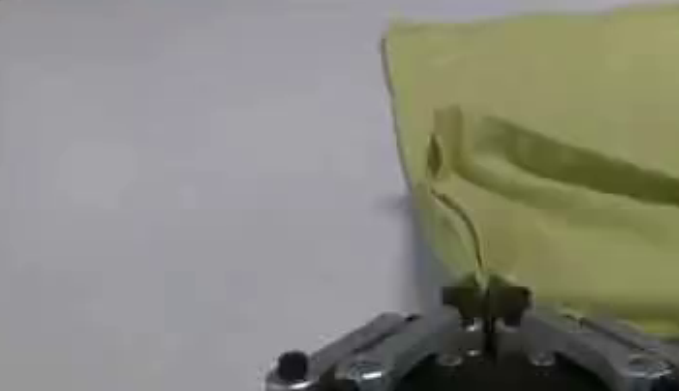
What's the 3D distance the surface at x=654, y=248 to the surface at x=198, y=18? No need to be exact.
40 centimeters
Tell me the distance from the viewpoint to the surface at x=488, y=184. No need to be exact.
It's 29 centimeters away.
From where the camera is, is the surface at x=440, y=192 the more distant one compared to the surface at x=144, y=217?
no
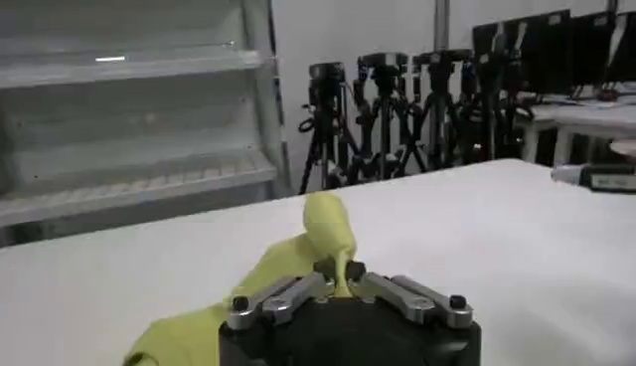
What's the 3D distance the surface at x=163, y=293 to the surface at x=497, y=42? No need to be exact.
191 centimeters
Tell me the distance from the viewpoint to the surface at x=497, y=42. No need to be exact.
It's 168 centimeters away.
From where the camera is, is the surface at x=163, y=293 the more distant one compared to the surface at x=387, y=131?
no
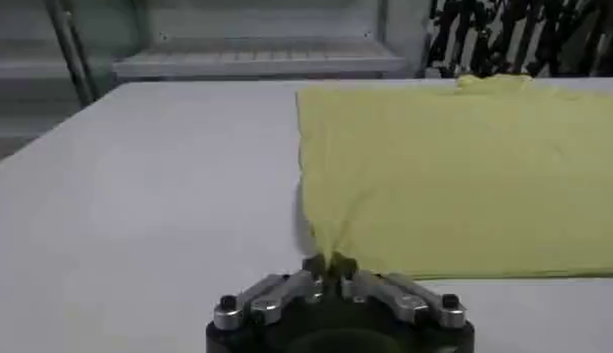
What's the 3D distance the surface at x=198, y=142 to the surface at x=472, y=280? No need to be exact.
32 centimeters
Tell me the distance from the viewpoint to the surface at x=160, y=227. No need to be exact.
It's 27 centimeters away.
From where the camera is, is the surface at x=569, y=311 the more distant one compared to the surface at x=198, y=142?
no
